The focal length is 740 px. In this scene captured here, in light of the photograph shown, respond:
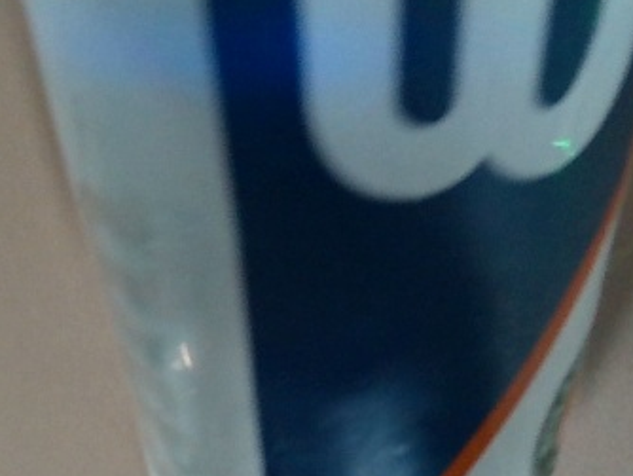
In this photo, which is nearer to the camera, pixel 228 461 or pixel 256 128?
pixel 256 128

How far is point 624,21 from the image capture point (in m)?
0.091

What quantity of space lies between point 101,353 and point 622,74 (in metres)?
0.143

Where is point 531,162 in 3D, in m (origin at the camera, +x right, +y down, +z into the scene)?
(0.025, -0.009, 0.085)

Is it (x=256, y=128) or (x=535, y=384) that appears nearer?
(x=256, y=128)

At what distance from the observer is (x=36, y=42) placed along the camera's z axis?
0.147 m

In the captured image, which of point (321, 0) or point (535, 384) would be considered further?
point (535, 384)

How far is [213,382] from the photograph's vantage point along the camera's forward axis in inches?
3.68

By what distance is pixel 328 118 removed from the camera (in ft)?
0.252

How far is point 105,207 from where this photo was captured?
0.092m

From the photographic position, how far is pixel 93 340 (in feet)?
0.614

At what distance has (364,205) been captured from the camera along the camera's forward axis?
0.264 ft

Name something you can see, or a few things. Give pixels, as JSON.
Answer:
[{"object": "clear can", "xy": [376, 292]}]

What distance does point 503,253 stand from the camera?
0.289ft

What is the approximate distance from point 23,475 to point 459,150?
196mm

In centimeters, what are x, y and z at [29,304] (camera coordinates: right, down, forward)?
(-7.1, 1.7, 18.5)

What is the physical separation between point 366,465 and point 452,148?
44 mm
